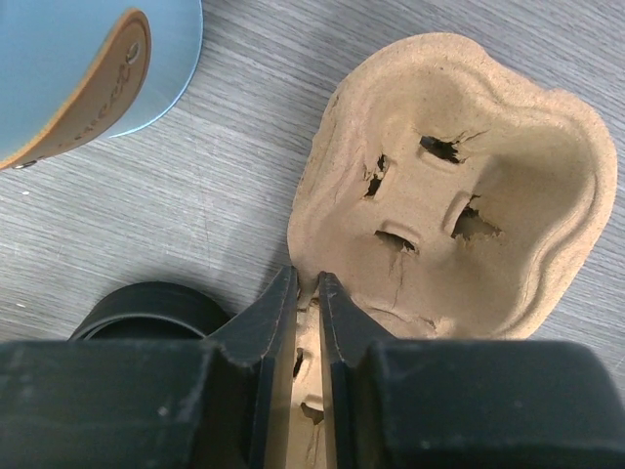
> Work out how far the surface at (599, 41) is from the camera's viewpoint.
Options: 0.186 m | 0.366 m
0.186 m
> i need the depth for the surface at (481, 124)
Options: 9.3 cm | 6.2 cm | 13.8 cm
13.8 cm
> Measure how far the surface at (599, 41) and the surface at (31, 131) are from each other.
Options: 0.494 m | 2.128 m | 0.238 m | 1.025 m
0.238 m
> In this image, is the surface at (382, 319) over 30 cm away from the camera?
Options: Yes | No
No
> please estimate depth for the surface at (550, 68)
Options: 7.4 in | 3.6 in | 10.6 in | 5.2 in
7.4 in
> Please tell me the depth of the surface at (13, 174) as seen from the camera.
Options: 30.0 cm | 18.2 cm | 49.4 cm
18.2 cm
